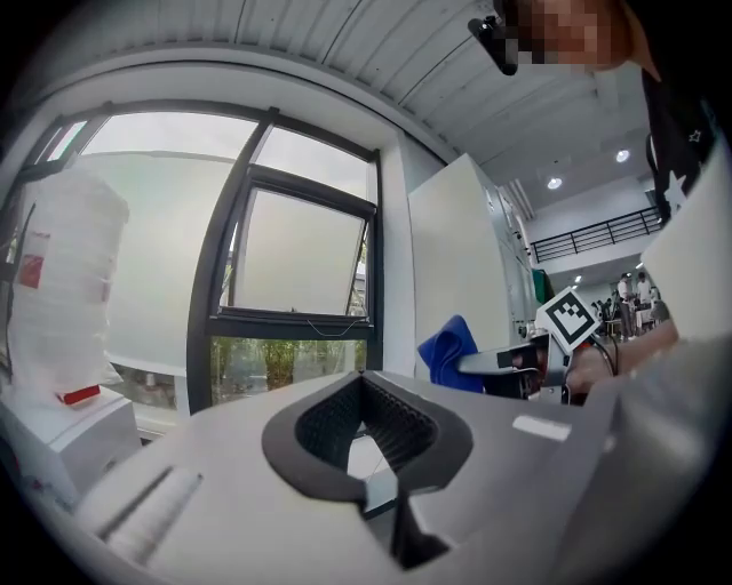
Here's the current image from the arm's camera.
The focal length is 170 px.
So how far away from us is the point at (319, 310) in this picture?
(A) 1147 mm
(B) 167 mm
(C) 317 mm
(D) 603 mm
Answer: A
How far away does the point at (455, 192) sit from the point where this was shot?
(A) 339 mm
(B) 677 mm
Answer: B
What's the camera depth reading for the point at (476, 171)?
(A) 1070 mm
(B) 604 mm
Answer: B
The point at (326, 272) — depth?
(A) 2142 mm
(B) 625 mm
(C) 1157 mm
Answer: C
